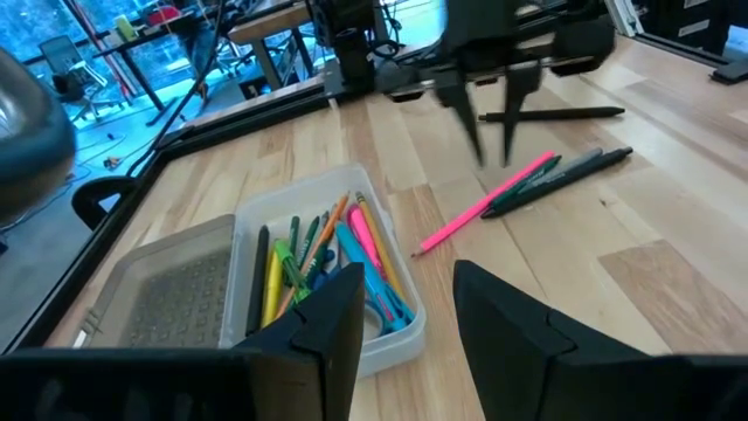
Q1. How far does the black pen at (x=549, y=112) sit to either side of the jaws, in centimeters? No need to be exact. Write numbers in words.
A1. Right: eighteen centimetres.

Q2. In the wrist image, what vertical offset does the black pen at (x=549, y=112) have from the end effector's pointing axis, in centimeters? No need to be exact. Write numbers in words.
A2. Up: two centimetres.

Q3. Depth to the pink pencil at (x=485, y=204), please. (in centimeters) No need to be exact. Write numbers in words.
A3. Thirty-three centimetres.

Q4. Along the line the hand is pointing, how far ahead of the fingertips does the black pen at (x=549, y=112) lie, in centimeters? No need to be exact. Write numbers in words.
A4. Thirty-three centimetres.

